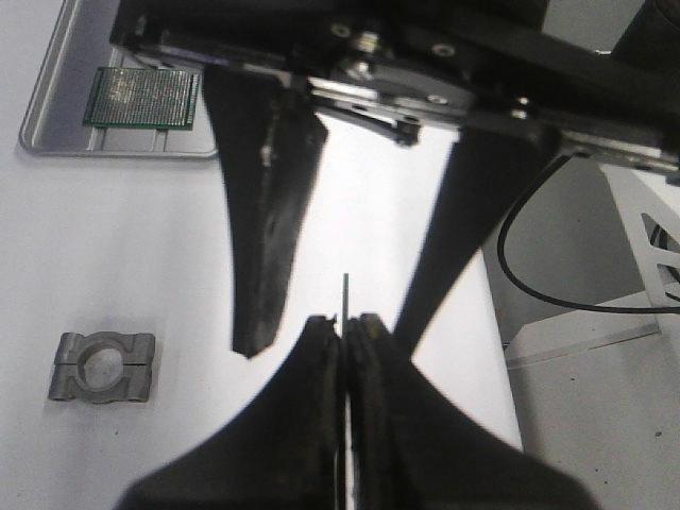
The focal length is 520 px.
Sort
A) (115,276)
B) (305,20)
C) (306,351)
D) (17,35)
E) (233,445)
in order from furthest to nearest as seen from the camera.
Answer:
(17,35) → (115,276) → (305,20) → (306,351) → (233,445)

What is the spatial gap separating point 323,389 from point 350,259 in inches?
10.96

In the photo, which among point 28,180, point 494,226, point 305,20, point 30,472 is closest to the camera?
point 305,20

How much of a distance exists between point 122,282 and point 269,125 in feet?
0.754

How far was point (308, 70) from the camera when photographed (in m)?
0.138

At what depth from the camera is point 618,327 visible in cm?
66.6

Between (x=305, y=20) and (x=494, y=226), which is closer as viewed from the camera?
(x=305, y=20)

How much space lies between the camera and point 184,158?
38.3 centimetres

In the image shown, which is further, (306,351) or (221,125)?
(221,125)

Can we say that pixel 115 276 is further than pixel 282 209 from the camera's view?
Yes

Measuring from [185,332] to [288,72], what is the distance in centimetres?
22.6

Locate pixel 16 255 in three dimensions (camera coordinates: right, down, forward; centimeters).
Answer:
(-20.4, 1.4, 33.3)

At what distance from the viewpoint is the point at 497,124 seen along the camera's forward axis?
13.9 centimetres

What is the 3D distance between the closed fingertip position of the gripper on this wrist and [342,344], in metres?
0.017

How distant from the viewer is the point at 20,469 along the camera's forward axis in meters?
0.278

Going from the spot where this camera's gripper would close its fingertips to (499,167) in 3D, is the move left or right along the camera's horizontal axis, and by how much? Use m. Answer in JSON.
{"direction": "right", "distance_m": 0.044}

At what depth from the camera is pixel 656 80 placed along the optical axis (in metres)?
0.128

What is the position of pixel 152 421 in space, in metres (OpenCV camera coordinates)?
(-0.106, 0.106, 0.297)

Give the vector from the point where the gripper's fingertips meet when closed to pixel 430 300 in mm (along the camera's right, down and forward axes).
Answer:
(25, -15, 28)

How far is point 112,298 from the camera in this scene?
1.076 ft

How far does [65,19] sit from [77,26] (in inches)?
0.47

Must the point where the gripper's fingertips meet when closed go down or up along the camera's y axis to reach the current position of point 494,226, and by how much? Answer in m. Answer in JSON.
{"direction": "up", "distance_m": 0.035}

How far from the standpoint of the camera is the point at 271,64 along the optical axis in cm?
13.7

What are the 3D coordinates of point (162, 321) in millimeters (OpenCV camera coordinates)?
(-110, 54, 324)

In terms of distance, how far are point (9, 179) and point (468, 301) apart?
0.320m

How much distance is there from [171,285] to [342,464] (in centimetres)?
24.9

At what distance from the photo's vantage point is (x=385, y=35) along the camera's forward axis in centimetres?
12.0
